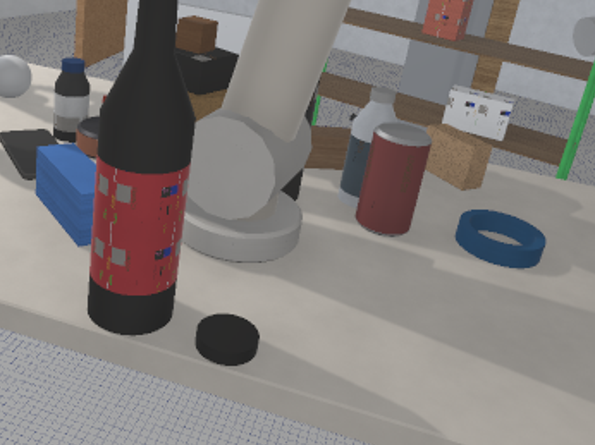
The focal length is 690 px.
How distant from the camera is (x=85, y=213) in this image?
2.230ft

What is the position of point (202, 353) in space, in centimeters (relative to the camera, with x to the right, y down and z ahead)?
(-8.0, 10.7, 58.1)

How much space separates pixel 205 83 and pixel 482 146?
395mm

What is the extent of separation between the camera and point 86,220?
68.5cm

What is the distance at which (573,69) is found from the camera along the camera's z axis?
5.653 ft

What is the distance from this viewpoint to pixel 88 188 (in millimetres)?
682

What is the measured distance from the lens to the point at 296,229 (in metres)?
0.748

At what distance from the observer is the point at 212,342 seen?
579 millimetres

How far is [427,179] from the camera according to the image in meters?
1.020

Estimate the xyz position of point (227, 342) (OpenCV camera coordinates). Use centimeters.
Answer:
(-5.8, 9.9, 58.3)

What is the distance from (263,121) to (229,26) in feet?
6.005

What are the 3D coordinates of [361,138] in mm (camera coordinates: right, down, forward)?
(78, -103, 854)

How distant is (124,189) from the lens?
526mm

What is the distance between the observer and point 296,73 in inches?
25.72

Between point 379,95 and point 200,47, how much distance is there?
0.929 ft
